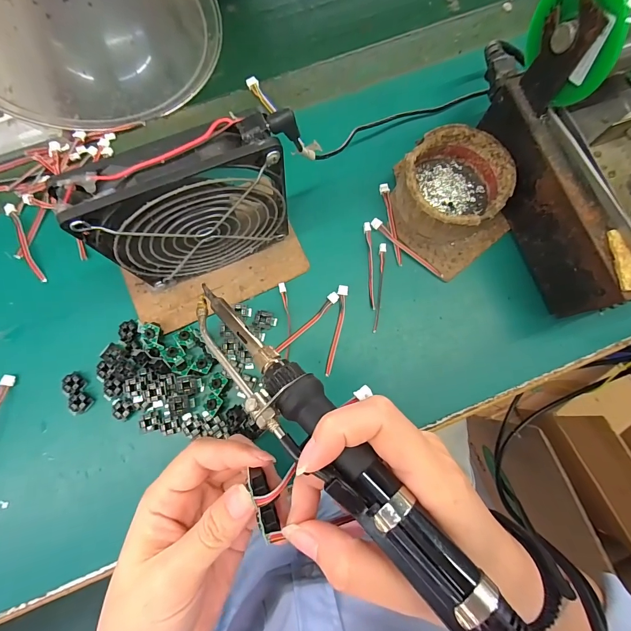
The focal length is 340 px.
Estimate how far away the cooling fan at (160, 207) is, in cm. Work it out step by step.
Endpoints: (56, 218), (300, 136)
True size ≈ 17.4 cm
Size in the image = sqrt((300 - 56)^2 + (218 - 136)^2) = 257 px
Distance from the camera = focal length * true size / size in the image = 340 * 17.4 / 257 = 23.0 cm
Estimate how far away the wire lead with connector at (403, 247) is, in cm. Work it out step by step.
Endpoints: (372, 219), (440, 278)
True size ≈ 7.7 cm
Size in the image = sqrt((440 - 372)^2 + (278 - 219)^2) = 90 px
Distance from the camera = focal length * true size / size in the image = 340 * 7.7 / 90 = 29.1 cm
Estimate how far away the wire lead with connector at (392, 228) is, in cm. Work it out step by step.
Endpoints: (381, 183), (401, 265)
True size ≈ 7.4 cm
Size in the image = sqrt((401 - 381)^2 + (265 - 183)^2) = 84 px
Distance from the camera = focal length * true size / size in the image = 340 * 7.4 / 84 = 30.0 cm
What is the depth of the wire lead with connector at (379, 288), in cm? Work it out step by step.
Endpoints: (383, 242), (376, 331)
True size ≈ 7.5 cm
Size in the image = sqrt((383 - 376)^2 + (331 - 242)^2) = 89 px
Distance from the camera = focal length * true size / size in the image = 340 * 7.5 / 89 = 28.7 cm
